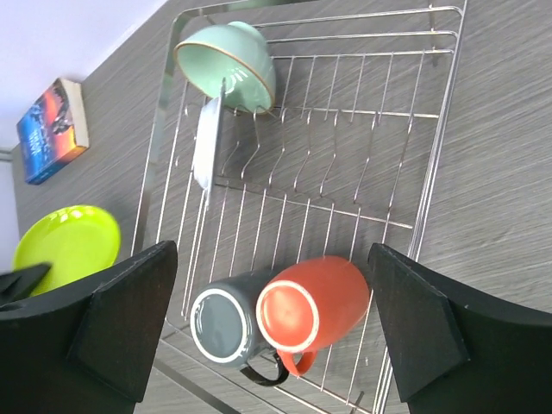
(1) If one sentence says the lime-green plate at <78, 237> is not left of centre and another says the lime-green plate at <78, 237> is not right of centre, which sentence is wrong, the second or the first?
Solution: the first
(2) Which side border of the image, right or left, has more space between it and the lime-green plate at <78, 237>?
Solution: right
